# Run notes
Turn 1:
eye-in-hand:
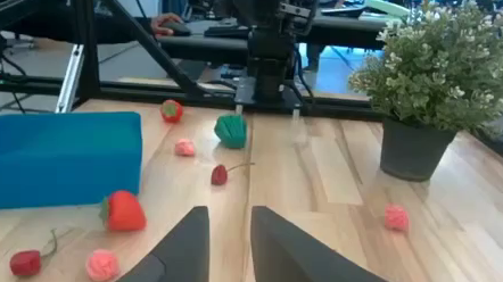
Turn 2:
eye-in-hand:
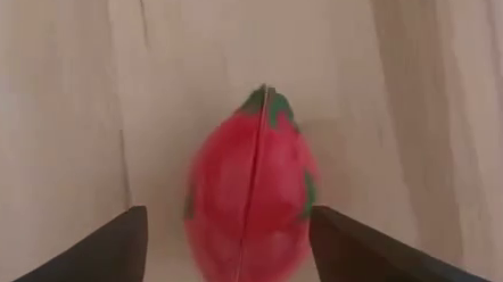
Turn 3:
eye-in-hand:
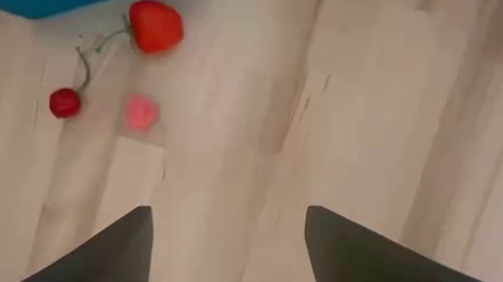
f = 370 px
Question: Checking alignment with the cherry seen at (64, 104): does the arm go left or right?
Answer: Left.

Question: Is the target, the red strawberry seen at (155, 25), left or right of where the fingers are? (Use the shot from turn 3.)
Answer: Left.

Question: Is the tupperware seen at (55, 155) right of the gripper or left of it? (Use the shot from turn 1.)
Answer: Left.

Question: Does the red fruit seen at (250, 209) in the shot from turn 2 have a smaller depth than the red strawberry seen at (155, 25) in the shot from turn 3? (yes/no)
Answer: Yes.

